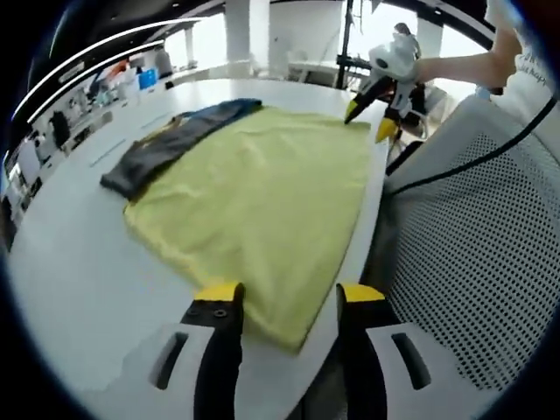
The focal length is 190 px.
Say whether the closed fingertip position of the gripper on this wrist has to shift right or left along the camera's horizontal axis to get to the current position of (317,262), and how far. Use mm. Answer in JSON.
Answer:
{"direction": "right", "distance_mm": 25}

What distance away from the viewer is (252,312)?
112 mm

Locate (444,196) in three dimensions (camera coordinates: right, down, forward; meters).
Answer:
(0.122, -0.008, 0.106)

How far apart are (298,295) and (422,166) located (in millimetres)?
172

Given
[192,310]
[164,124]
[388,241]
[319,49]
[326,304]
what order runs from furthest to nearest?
[319,49] > [164,124] > [388,241] > [326,304] > [192,310]

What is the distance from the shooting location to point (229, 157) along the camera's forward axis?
0.237 meters

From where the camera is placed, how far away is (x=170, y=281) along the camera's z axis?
0.424 ft

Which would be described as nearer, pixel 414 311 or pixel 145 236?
pixel 414 311

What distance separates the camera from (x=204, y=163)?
22.8cm

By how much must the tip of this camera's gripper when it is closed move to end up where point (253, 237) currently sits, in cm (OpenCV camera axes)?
(-2.7, -2.4, 3.2)

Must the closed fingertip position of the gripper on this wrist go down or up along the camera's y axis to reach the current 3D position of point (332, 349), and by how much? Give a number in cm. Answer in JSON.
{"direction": "down", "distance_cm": 4.5}

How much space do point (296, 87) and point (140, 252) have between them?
630mm

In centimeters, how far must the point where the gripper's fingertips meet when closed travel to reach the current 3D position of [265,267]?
2.0

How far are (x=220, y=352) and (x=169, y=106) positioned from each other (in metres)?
0.689

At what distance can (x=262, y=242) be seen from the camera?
15.2cm

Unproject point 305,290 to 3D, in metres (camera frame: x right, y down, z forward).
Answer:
(0.013, 0.060, 0.124)

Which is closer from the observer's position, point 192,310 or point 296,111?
point 192,310

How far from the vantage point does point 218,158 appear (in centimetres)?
23.5

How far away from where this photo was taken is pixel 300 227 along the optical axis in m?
0.163

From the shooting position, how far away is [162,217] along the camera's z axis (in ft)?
0.566

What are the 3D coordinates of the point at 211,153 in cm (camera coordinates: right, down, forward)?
(-11.0, -7.6, 24.2)

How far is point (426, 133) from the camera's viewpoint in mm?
1219

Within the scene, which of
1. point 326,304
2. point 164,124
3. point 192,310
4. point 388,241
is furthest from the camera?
point 164,124

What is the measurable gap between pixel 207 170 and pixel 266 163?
0.252 feet

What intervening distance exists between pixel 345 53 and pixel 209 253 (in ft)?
3.216

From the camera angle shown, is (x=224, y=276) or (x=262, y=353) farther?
(x=224, y=276)

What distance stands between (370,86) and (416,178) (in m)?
0.220
